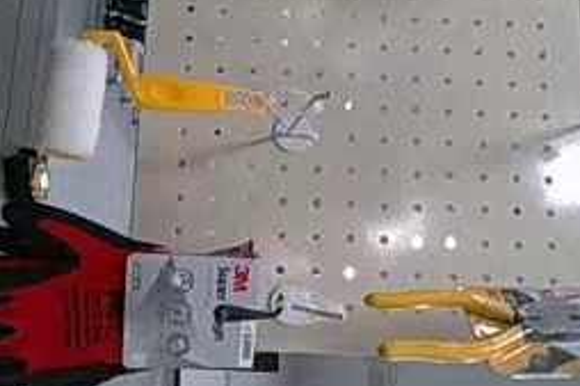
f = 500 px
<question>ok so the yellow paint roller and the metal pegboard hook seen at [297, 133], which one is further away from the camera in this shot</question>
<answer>Between the yellow paint roller and the metal pegboard hook seen at [297, 133], the greater distance from the camera belongs to the metal pegboard hook.</answer>
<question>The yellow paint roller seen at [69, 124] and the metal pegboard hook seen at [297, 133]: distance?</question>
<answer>Between the yellow paint roller seen at [69, 124] and the metal pegboard hook seen at [297, 133], the distance is 192 mm.</answer>
